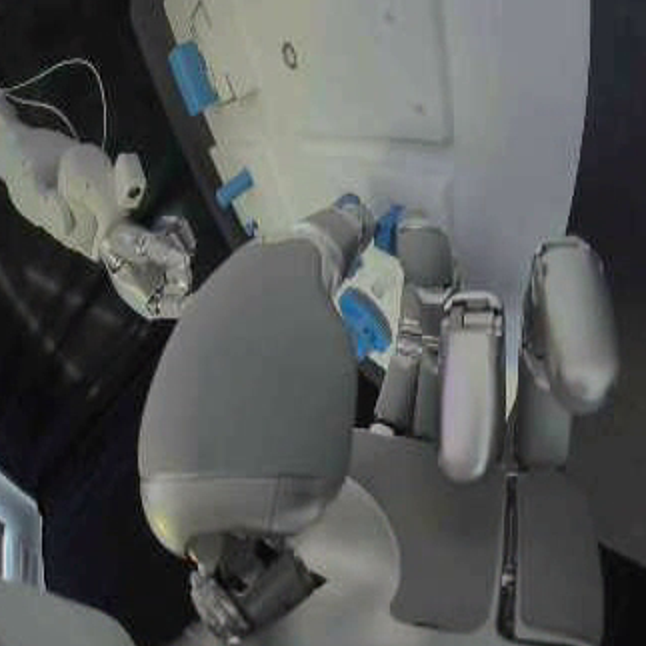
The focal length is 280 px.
Input: Tell me the distance from the camera to the spot at pixel 449,47. Answer in centimetres. Digits only.
Output: 6.7
Input: What distance separates the spot at pixel 167,93 from the camera? Answer in centimetres. Digits only.
Output: 39.7
Input: At what distance from the camera does the spot at pixel 403,65 appear? Answer in centimetres. Digits only.
Output: 8.0
Input: Give me the depth of the spot at pixel 239,77. Answer in centimetres. Digits only.
Output: 15.8
Input: Is the spot at pixel 587,149 farther from the camera than the spot at pixel 161,197, or is it the other way around?
Output: spot at pixel 161,197
